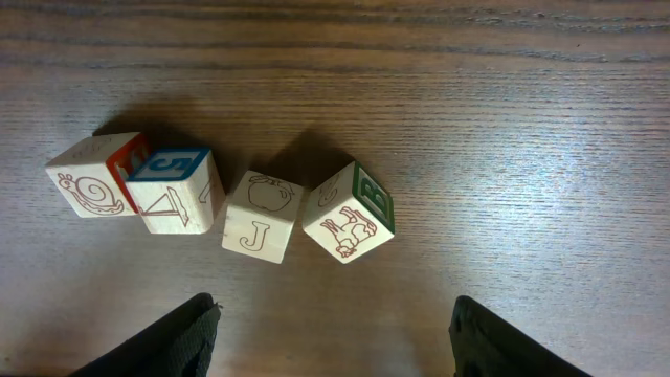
<question>How wide do my fingers need to spread to hold the small pale natural-wood alphabet cube at (348, 219)? Answer in inches.</question>
<answer>1.6</answer>
<question>Along the viewing direction, how far away is the small pale natural-wood alphabet cube at (348, 219)? Answer in inches.</question>
<answer>5.7</answer>
